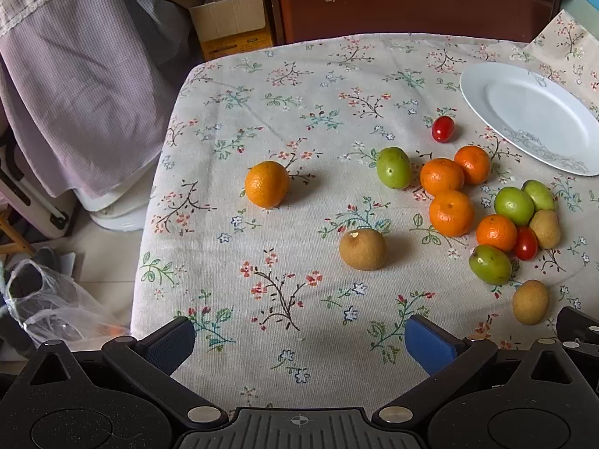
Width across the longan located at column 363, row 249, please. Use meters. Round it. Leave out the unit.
0.03
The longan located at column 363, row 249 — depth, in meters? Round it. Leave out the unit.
0.20
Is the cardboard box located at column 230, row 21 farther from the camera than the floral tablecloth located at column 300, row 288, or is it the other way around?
cardboard box
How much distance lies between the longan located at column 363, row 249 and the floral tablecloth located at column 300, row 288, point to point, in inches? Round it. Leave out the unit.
2
